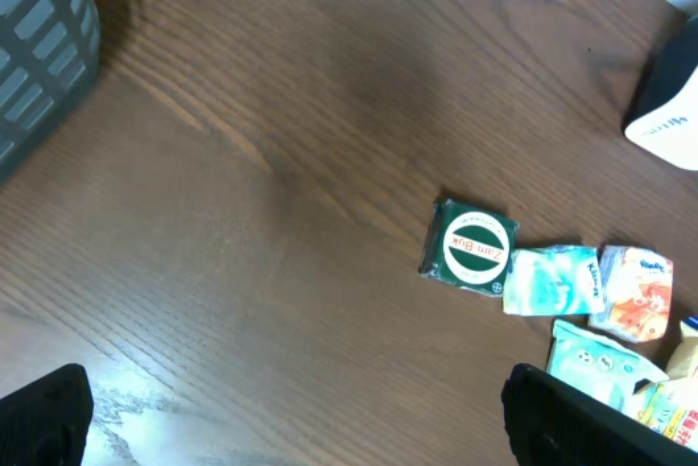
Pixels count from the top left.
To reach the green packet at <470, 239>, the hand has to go right.
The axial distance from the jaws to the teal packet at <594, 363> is nineteen centimetres.
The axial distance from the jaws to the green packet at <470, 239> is twenty-three centimetres.
